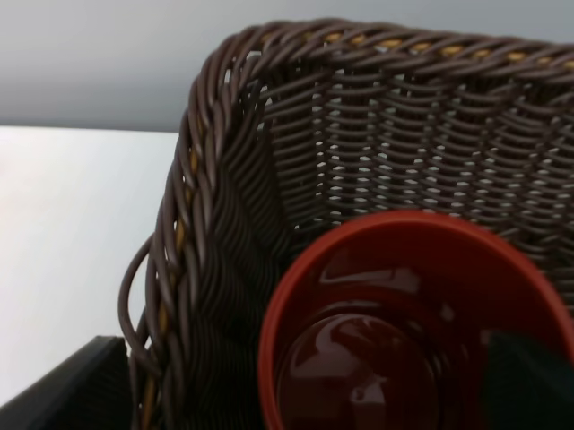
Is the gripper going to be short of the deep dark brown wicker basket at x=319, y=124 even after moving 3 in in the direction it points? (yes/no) Yes
